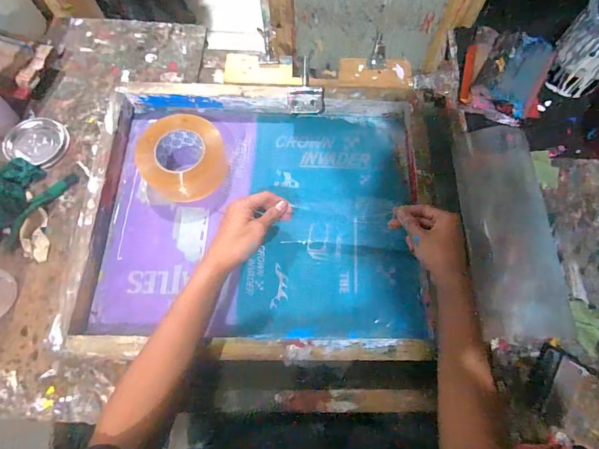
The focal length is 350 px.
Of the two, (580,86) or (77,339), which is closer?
(77,339)

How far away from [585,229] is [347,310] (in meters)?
0.418

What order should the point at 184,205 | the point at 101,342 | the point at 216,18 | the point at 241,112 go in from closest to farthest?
the point at 101,342 < the point at 184,205 < the point at 241,112 < the point at 216,18

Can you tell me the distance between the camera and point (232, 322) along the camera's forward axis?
523mm

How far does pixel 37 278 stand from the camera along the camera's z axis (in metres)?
0.551

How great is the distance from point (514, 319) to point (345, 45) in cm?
60.5

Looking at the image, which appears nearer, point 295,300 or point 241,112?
point 295,300

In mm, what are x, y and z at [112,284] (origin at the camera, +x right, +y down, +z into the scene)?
(-286, 92, 549)

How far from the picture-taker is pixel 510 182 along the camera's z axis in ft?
1.762

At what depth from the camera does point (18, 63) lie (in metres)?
0.611

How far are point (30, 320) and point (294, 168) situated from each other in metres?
0.460

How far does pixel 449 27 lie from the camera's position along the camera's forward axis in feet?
2.265

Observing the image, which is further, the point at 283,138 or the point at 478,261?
the point at 283,138

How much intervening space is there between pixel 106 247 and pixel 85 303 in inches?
3.54

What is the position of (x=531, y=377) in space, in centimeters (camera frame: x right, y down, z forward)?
(32.7, 21.5, 47.5)

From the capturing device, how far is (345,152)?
607 mm

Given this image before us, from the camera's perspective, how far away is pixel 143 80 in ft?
2.203

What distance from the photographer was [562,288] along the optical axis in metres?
0.493

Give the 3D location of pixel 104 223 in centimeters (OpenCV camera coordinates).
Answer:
(-30.5, -0.2, 56.1)

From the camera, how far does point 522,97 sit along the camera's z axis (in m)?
0.565

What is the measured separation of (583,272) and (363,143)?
40.9 centimetres

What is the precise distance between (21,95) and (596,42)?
96.2 centimetres

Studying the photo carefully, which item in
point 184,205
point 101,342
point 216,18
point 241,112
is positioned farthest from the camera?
point 216,18
